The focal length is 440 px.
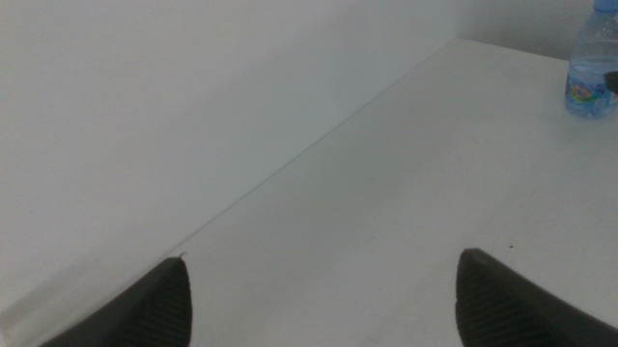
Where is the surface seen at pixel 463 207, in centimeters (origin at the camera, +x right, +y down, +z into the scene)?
(18.4, 3.9, 54.0)

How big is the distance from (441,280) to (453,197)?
4.84 inches

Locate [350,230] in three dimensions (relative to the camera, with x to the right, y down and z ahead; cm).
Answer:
(4.7, 7.1, 56.4)

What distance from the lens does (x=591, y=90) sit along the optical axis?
1.794ft

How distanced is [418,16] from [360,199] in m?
0.35

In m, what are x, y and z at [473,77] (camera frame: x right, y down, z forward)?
(0.265, -0.163, 0.726)

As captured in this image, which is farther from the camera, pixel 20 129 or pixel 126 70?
pixel 126 70

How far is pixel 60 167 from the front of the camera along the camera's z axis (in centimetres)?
48.7

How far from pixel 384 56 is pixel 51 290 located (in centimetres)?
59.1

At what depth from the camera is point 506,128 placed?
61.9 centimetres

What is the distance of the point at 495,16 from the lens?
0.88 m

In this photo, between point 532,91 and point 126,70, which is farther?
point 532,91

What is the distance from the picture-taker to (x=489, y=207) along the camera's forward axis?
530mm

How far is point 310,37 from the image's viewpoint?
0.62 metres

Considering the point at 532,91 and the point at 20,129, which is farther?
the point at 532,91

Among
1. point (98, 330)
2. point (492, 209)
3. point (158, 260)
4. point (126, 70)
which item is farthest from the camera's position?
point (158, 260)

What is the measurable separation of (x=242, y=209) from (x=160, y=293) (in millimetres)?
562

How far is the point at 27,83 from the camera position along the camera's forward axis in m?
0.43

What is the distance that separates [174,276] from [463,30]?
2.807 feet

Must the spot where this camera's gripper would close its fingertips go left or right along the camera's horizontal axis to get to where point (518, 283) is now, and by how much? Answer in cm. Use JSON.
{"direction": "right", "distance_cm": 4.0}

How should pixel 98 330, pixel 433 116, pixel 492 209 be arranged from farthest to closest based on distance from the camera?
pixel 433 116 → pixel 492 209 → pixel 98 330

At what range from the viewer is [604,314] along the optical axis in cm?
40.7

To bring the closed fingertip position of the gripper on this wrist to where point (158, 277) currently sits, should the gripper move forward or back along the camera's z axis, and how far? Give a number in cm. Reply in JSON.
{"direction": "back", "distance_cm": 1.9}

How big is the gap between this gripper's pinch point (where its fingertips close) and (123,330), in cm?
5.5

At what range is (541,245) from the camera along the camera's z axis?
47.5 centimetres

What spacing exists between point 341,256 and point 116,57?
0.34 metres

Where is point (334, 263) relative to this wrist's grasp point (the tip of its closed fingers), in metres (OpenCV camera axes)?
(0.022, 0.079, 0.415)
